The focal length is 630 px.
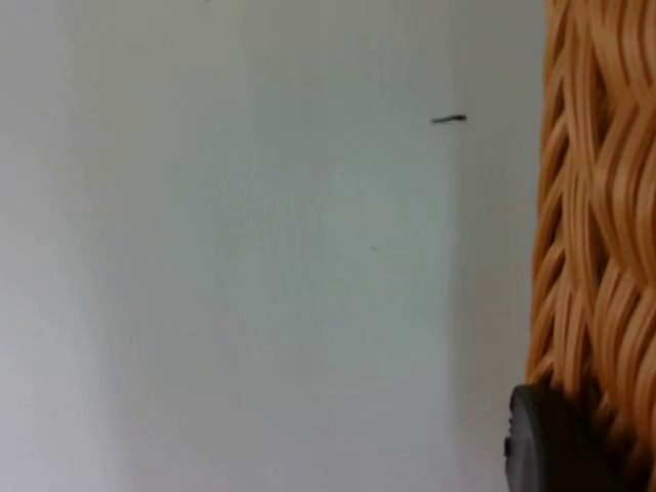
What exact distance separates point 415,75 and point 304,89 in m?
0.042

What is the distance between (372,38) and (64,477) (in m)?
0.192

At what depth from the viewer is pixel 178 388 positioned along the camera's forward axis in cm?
23.4

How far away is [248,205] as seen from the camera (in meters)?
0.223

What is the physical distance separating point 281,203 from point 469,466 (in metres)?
0.156

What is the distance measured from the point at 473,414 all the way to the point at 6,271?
197 mm

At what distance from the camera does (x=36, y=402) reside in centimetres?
21.9

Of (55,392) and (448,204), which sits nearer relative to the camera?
(55,392)

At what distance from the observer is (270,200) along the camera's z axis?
225 mm

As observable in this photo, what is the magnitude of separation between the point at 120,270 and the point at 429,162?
0.119m

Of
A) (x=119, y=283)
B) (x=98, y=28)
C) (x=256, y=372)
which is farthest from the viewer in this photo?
(x=256, y=372)

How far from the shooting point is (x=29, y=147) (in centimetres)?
19.6

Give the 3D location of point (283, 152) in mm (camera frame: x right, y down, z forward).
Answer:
(-17, -37, 221)

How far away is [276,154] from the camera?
22.1cm

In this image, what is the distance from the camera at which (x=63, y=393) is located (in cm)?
22.1

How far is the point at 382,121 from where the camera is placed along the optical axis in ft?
0.754

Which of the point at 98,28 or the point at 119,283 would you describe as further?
the point at 119,283

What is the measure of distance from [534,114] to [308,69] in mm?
94

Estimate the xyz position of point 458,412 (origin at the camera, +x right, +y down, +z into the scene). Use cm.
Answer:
(5.6, 6.9, 28.0)

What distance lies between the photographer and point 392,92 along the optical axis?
0.228 meters

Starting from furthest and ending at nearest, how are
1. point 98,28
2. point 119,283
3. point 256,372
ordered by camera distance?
1. point 256,372
2. point 119,283
3. point 98,28

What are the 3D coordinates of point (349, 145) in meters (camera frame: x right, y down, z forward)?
(0.006, -0.041, 0.228)

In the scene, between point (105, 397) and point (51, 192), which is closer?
point (51, 192)
